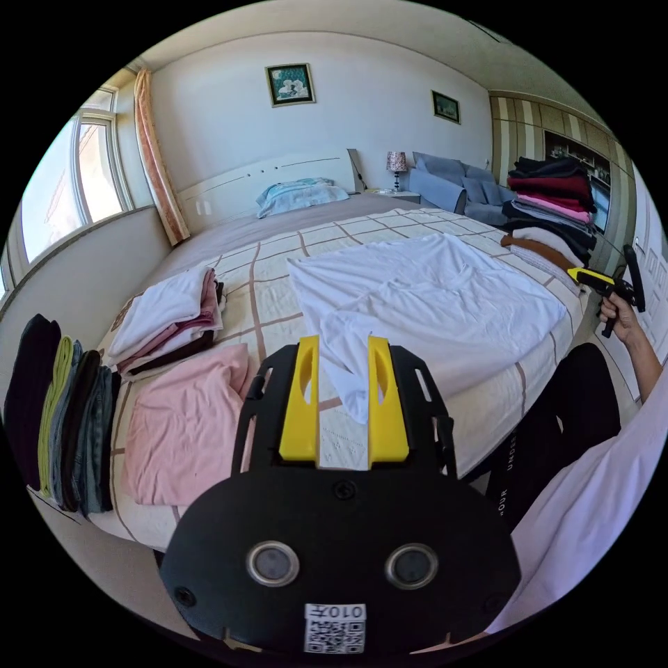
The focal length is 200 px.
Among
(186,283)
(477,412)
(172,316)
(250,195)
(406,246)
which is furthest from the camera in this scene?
(250,195)

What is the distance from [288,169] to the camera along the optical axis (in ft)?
5.238

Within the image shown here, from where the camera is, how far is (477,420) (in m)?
0.226

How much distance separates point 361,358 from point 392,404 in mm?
226

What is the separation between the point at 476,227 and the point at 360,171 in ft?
6.317

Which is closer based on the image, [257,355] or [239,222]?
[257,355]

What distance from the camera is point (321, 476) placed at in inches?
1.96

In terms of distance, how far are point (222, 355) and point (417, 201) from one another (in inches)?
107.11

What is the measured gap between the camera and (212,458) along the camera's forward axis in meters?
0.203

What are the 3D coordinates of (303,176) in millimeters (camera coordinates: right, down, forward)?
(-359, -1817, 1690)

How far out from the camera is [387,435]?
0.067 m

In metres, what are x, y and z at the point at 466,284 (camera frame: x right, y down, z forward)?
(0.316, -0.134, 0.396)

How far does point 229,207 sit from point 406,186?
2244 millimetres

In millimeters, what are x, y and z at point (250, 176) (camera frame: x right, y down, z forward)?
(-902, -1749, 1518)

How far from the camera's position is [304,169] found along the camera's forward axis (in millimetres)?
1647

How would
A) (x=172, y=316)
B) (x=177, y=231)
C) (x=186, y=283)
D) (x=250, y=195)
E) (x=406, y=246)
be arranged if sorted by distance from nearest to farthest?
(x=172, y=316), (x=186, y=283), (x=406, y=246), (x=177, y=231), (x=250, y=195)

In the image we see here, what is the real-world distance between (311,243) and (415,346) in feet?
2.018

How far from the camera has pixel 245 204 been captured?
5.506 ft

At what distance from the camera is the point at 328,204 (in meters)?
1.457

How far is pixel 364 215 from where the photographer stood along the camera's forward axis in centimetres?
101.1

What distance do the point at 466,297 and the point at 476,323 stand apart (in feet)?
0.259

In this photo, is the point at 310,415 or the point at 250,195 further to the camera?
the point at 250,195

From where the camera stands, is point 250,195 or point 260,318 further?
point 250,195
